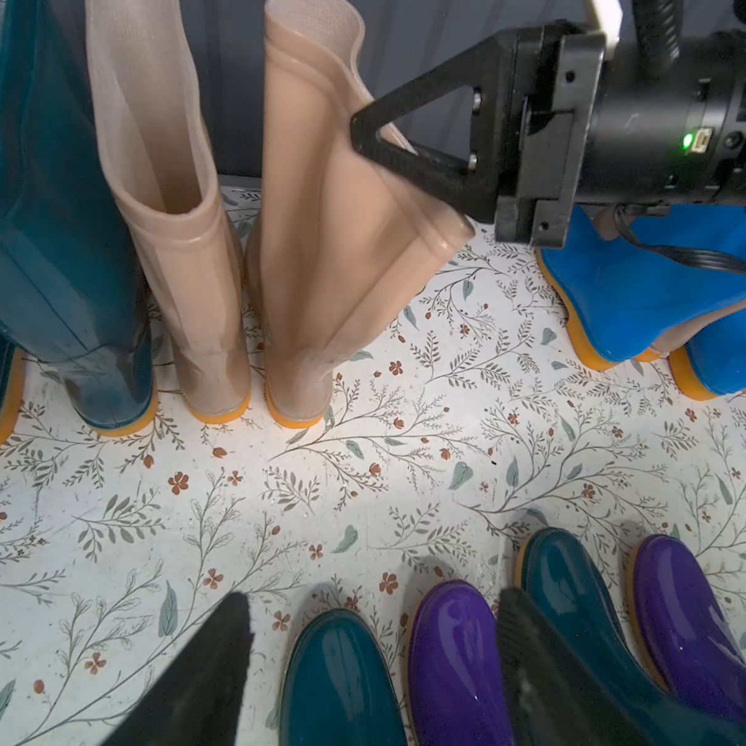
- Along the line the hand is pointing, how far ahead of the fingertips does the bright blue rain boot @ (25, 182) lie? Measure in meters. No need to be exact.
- 0.09 m
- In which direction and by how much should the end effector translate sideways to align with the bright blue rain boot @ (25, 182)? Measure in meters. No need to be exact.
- 0.12 m left
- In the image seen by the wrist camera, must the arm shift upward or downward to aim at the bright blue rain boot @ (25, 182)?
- up
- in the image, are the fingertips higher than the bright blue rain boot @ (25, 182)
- no
